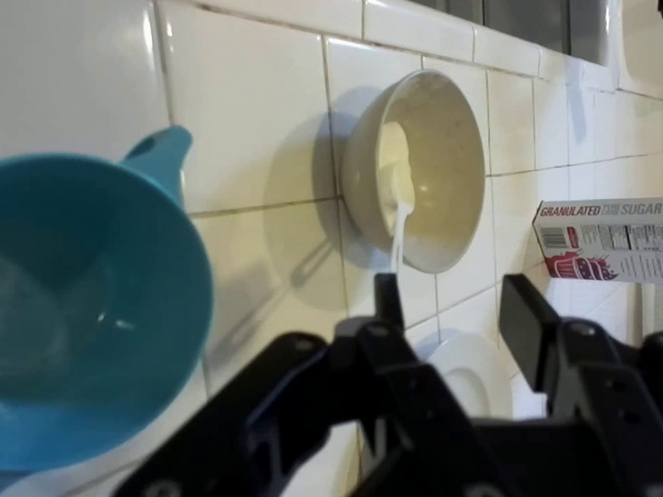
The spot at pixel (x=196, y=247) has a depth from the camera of 8 in.
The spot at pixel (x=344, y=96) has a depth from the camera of 13 in.
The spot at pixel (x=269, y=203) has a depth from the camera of 12 in.
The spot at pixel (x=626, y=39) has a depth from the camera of 33 in.
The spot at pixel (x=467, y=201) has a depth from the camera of 14 in.
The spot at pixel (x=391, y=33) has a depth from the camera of 14 in.
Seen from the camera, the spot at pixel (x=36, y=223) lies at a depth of 8 in.
